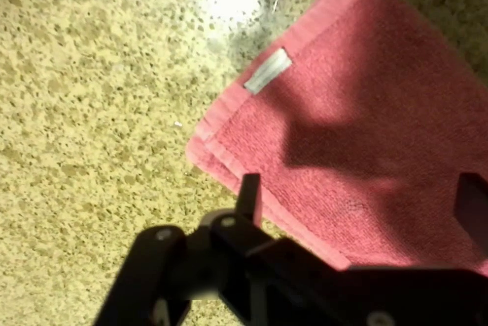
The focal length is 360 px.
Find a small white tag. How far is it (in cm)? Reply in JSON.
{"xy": [268, 71], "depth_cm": 19.6}
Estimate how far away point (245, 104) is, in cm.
20.7
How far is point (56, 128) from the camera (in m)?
0.23
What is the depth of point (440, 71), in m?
0.19
